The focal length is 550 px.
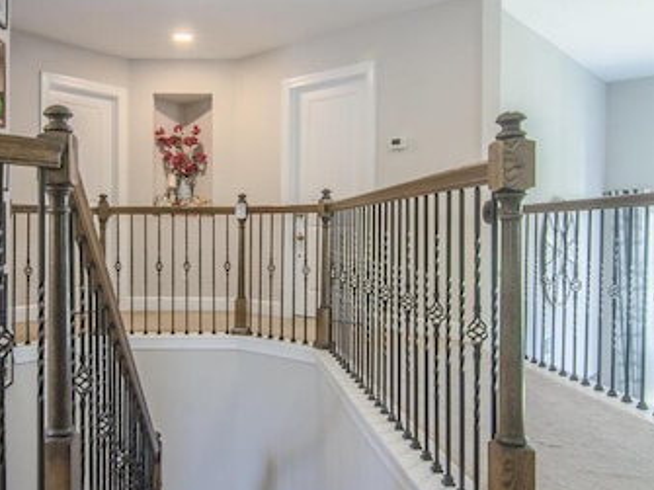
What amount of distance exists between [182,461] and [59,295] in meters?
3.10

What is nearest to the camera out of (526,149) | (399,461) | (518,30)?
(526,149)

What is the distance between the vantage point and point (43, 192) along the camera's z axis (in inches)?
44.3

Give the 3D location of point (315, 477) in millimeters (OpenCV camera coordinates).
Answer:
(-92, 1306, 3161)

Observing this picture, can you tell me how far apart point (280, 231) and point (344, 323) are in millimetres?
2001

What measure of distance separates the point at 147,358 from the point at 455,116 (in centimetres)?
274

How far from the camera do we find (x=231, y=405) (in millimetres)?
3920

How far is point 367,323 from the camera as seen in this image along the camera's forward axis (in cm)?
262

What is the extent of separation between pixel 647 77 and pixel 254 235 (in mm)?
4414

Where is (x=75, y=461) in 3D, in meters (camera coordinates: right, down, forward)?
(-0.59, 0.51, 1.22)

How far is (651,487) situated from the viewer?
6.31ft

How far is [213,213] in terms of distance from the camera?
13.0ft

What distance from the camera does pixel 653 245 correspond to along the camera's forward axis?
7.33 metres

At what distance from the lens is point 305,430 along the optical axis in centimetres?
344

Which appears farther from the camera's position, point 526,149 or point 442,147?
point 442,147

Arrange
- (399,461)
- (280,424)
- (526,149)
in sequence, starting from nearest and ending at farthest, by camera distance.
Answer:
(526,149) → (399,461) → (280,424)

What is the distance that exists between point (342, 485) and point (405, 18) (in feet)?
10.6

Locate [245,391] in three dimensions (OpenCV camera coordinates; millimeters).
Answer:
(-605, 1039, 3889)

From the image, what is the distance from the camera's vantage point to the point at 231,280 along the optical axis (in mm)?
5078

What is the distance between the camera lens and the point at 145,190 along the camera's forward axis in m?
4.94

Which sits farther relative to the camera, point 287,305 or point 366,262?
point 287,305

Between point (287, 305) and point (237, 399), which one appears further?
point (287, 305)

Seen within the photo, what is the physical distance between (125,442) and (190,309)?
114 inches
